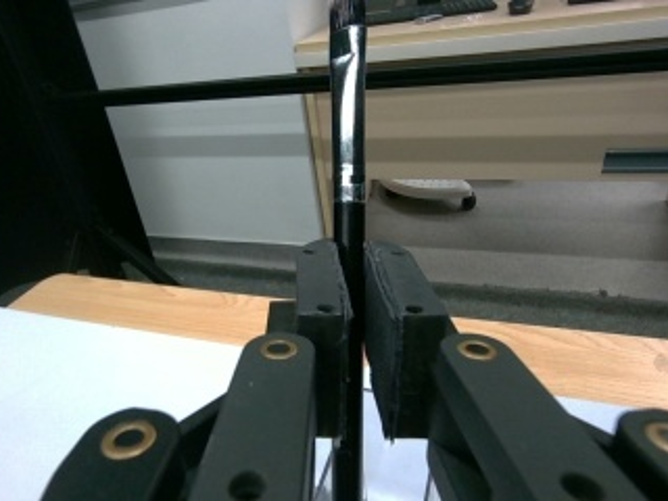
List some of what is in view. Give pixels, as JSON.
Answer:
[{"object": "pen", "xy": [345, 126]}]

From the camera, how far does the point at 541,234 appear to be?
1655mm

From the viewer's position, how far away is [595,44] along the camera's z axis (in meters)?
1.041

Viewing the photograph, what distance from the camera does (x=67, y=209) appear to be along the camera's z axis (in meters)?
1.409

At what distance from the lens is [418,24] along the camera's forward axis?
1.259m

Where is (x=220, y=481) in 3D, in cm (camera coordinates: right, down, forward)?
(-1.2, 2.3, 4.5)

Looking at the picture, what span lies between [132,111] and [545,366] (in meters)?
1.536

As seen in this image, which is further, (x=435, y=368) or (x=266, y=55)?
(x=266, y=55)

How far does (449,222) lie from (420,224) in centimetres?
11.3

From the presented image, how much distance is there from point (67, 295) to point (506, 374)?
0.603 meters

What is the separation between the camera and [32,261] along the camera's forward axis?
1.409 m

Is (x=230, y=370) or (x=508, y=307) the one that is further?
(x=508, y=307)

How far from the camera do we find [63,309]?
0.518 meters

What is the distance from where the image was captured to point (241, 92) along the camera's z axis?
1045 mm

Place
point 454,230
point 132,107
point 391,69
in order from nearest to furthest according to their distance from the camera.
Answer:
point 391,69
point 132,107
point 454,230

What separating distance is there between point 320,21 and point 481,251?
3.029ft

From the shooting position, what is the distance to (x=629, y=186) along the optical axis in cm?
187.5

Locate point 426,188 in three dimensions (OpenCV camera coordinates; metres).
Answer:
(0.370, -0.248, 1.847)
